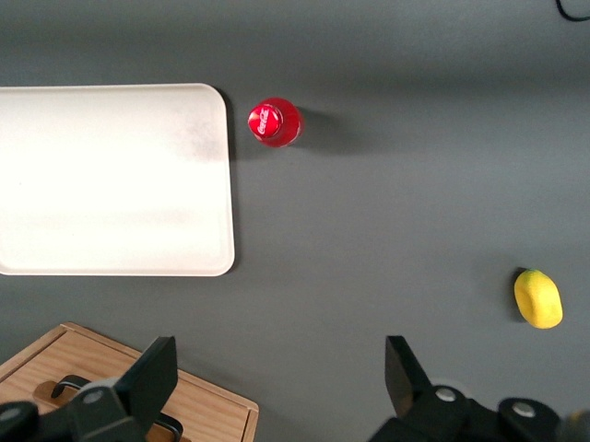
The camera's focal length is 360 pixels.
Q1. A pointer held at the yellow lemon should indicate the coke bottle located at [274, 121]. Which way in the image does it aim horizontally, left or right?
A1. left

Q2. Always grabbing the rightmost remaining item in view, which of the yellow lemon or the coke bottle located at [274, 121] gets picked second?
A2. the coke bottle

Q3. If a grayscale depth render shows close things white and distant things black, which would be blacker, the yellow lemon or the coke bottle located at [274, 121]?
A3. the yellow lemon

